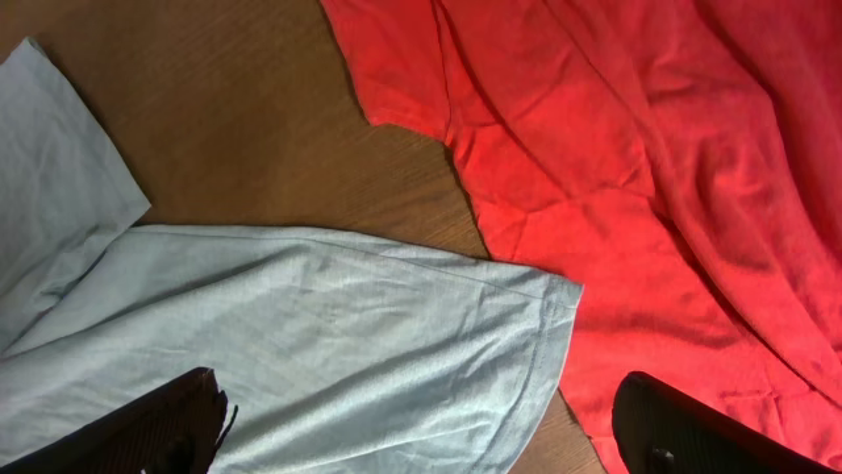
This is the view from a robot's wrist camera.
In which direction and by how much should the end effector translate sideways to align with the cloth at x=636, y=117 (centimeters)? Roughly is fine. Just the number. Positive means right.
15
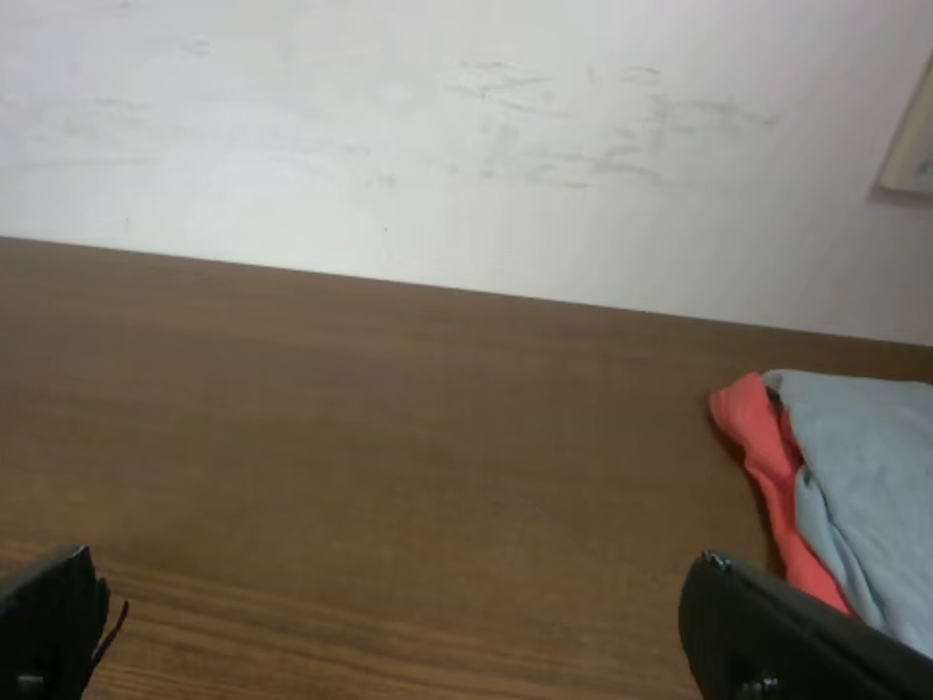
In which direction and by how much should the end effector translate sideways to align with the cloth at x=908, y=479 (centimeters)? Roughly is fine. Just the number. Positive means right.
29
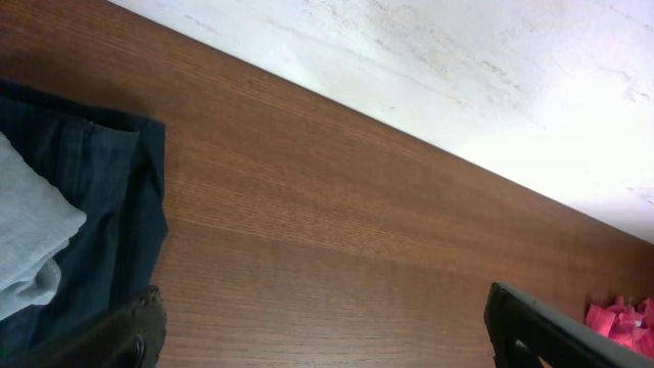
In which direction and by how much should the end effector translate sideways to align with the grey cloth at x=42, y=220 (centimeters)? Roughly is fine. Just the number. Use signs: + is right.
-14
